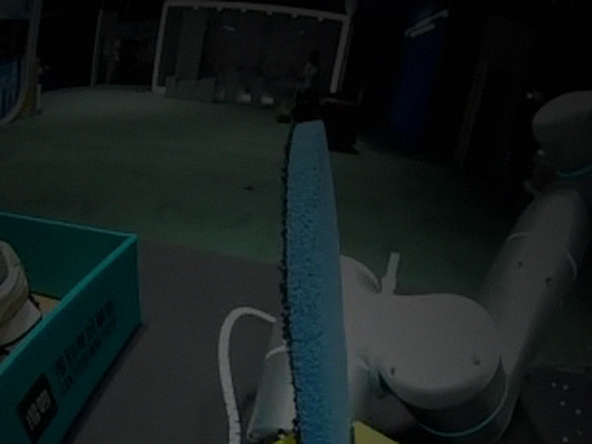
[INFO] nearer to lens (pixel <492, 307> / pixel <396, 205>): Pixel <492, 307>.
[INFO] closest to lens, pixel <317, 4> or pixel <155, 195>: Pixel <155, 195>.
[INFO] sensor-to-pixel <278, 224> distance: 3.09 m.
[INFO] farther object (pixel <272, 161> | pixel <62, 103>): Pixel <62, 103>.
